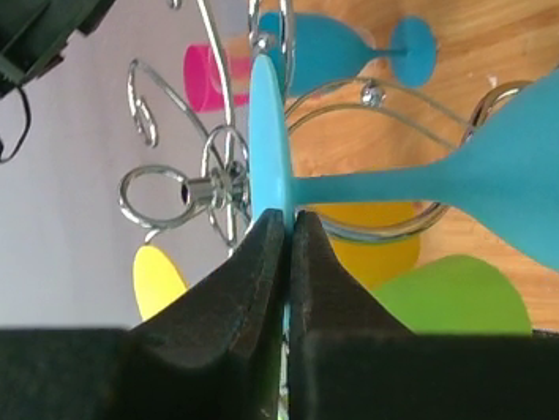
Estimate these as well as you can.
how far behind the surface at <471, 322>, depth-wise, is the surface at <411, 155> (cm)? 35.0
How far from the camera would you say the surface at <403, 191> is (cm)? 16.1
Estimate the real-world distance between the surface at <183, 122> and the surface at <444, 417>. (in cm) 97.1
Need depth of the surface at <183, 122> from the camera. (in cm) 97.8
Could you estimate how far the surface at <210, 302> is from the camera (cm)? 9.2
